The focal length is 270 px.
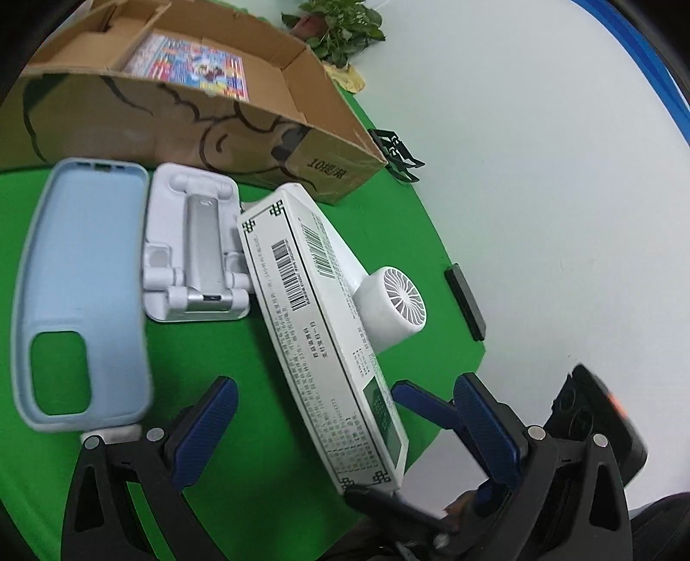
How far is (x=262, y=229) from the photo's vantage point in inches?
5.13

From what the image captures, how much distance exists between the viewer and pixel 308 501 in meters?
0.127

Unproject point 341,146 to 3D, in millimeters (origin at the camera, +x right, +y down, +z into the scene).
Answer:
(-2, -121, 186)

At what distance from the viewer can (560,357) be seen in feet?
1.383

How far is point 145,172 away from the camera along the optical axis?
114mm

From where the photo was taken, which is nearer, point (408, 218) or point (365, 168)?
point (365, 168)

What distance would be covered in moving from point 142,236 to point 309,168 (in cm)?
13.9

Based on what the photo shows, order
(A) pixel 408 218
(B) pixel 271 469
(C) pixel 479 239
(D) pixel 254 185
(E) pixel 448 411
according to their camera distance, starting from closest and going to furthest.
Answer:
(B) pixel 271 469
(E) pixel 448 411
(D) pixel 254 185
(A) pixel 408 218
(C) pixel 479 239

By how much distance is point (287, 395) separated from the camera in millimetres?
151

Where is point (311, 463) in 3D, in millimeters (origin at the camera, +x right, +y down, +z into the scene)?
(-21, 102, 141)

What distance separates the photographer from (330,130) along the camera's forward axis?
0.284m

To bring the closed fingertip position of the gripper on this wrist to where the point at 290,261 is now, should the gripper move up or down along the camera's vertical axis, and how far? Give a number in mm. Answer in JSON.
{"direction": "up", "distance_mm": 53}

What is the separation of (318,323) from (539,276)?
540 mm

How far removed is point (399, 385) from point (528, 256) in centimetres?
47.8

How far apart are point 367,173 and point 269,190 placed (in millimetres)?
95

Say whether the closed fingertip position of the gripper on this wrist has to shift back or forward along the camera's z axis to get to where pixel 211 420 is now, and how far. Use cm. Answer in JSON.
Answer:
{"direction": "back", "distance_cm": 5.3}

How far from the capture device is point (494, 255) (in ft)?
1.659

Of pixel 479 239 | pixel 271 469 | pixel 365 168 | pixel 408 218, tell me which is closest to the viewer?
pixel 271 469

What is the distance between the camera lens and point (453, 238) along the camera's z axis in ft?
1.831

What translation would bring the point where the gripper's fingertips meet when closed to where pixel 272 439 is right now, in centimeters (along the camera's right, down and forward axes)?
(-4.1, 4.5, 0.2)

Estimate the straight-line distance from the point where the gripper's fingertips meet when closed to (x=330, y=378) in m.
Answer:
0.013

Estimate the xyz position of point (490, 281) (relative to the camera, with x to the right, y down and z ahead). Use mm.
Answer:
(322, -40, 517)

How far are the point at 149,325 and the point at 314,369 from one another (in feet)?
0.286

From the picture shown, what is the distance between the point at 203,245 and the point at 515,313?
1.897 ft

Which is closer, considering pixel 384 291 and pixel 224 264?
pixel 224 264

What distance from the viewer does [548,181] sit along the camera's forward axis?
40.2 cm

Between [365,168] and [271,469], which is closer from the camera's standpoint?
[271,469]
